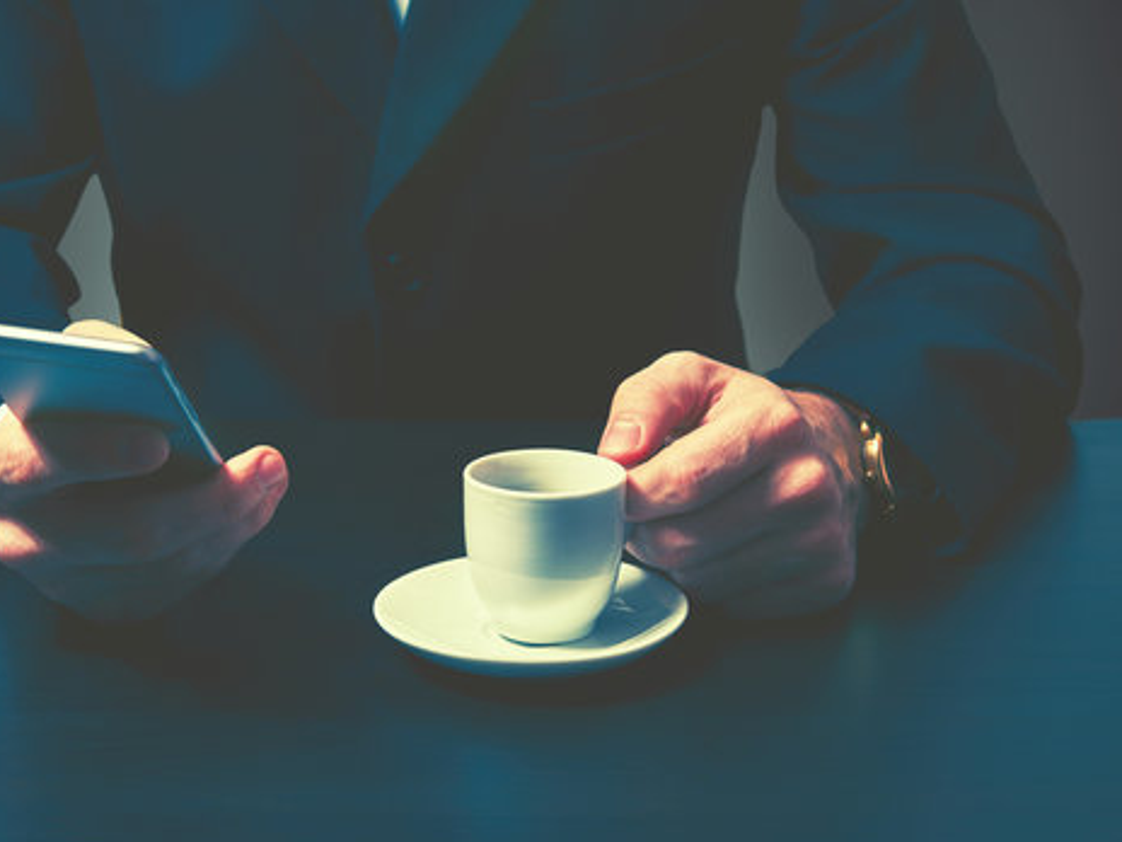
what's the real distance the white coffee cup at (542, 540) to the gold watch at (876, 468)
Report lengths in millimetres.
212
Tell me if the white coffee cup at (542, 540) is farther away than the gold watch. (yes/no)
No
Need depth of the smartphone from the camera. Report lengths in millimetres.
553
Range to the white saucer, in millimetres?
611
